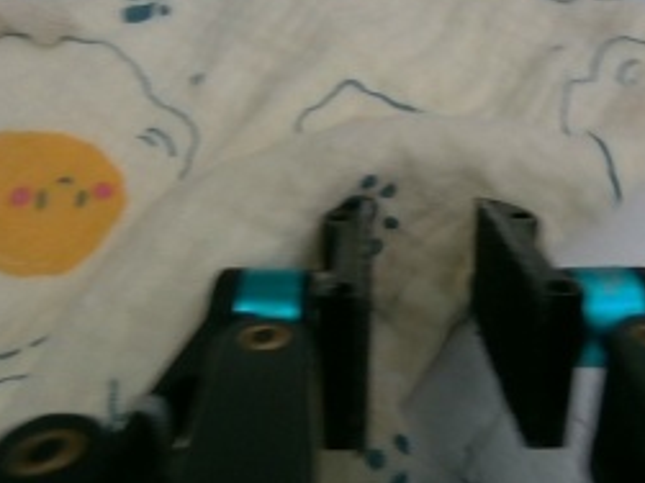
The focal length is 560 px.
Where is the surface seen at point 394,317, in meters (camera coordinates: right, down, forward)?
(0.013, 0.013, 0.096)

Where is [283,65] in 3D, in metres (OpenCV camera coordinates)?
(-0.011, -0.051, 0.161)

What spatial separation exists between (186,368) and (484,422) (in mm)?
52

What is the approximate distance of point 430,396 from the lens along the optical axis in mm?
90

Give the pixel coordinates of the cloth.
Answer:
(83, 75)

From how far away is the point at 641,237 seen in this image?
4.41 inches

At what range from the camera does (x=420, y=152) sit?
0.117 m

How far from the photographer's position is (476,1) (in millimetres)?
163

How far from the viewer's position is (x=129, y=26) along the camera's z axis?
0.172 metres

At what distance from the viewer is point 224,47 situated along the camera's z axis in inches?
6.54

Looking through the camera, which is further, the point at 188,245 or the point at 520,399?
the point at 188,245

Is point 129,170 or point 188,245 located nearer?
point 188,245

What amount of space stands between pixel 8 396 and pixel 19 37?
12.0 centimetres

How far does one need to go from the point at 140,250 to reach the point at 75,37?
0.096 meters

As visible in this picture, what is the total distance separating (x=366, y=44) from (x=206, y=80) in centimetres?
4.7

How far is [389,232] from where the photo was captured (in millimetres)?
111

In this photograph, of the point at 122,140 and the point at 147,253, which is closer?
the point at 147,253

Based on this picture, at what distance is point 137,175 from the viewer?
0.443 ft
